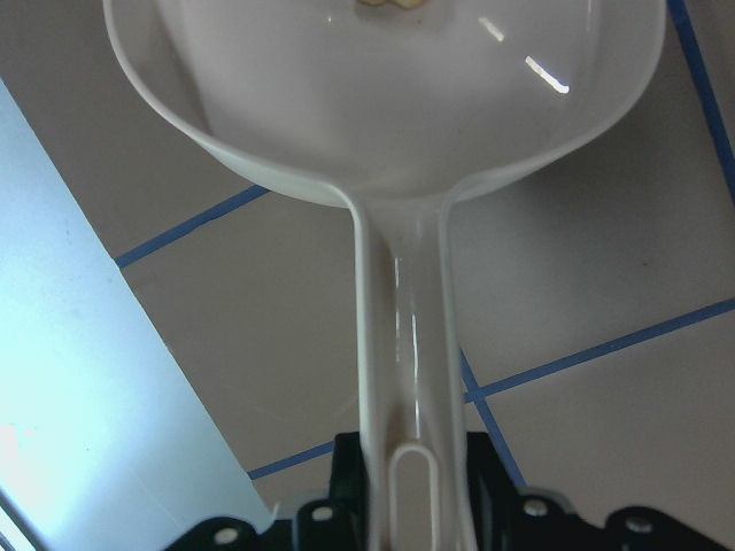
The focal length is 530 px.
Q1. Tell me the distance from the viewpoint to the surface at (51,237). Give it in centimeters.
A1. Its depth is about 130.2 cm.

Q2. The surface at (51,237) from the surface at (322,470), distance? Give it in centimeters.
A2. Close to 112.4 cm.

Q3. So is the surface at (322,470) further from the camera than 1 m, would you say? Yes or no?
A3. No

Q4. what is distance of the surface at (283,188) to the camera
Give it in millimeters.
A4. Its depth is about 189 mm.

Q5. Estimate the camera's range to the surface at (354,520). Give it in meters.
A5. I'd estimate 0.118 m.

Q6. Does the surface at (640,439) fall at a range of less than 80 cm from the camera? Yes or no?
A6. Yes

